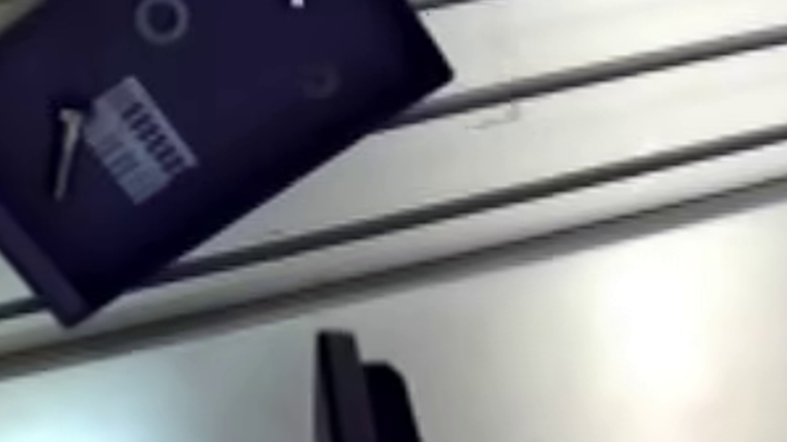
[request] For the log: distance between the white label seen at (138, 146) and the black tray seen at (235, 48)? Round it.
[reply] 0.06 m.
[request] How broad is the white label seen at (138, 146)? Round it.
[reply] 0.05 m.
